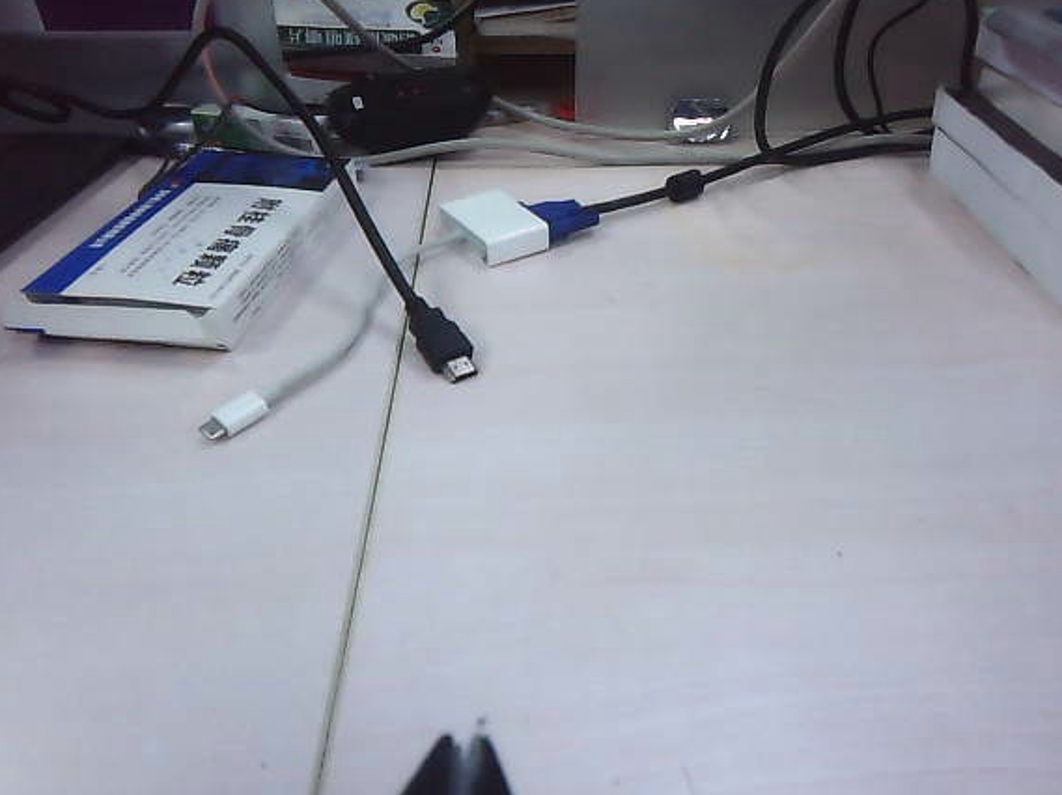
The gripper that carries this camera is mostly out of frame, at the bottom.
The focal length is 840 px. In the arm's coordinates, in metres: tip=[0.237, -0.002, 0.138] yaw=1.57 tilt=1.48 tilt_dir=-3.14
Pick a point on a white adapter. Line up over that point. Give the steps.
White adapter: pixel (495, 224)
Going straight down, the gripper lands: below the picture
Gap right in the picture ≈ -0.024 m
Gap up in the picture ≈ 0.382 m
Picture right, in the arm's axes = (cos(yaw), sin(yaw)) = (cos(1.57), sin(1.57)) = (0.001, 1.000)
Picture up, in the arm's axes = (-sin(yaw), cos(yaw)) = (-1.000, 0.001)
Move = gap right × picture right + gap up × picture up = -0.024 × (0.001, 1.000) + 0.382 × (-1.000, 0.001) = (-0.382, -0.024) m
Target = tip + move = (0.237, -0.002) + (-0.382, -0.024) = (-0.145, -0.026) m
Distance to move = √((-0.382)² + (-0.024)²) = 0.383 m
Lined up to begin with (within 0.02 m)? 0.383 ≥ 0.02, so no
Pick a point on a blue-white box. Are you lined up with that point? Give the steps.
Blue-white box: pixel (185, 256)
Going straight down, the gripper lands: below the picture
Gap right in the picture ≈ -0.169 m
Gap up in the picture ≈ 0.325 m
Picture right, in the arm's axes = (cos(yaw), sin(yaw)) = (cos(1.57), sin(1.57)) = (0.001, 1.000)
Picture up, in the arm's axes = (-sin(yaw), cos(yaw)) = (-1.000, 0.001)
Move = gap right × picture right + gap up × picture up = -0.169 × (0.001, 1.000) + 0.325 × (-1.000, 0.001) = (-0.325, -0.169) m
Target = tip + move = (0.237, -0.002) + (-0.325, -0.169) = (-0.088, -0.171) m
Distance to move = √((-0.325)² + (-0.169)²) = 0.366 m
Lined up (within 0.02 m)? 0.366 ≥ 0.02, so no
